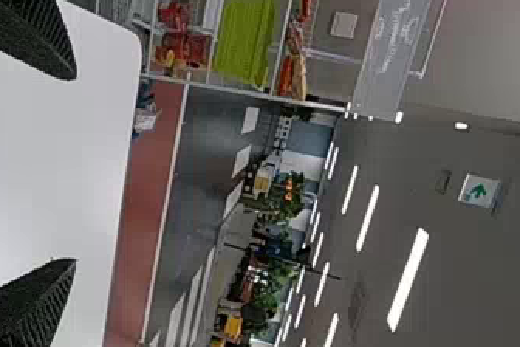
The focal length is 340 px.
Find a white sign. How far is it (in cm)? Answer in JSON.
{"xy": [478, 189], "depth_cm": 263.4}
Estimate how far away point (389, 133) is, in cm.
630.7
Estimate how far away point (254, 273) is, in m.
10.71
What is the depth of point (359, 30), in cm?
184.2
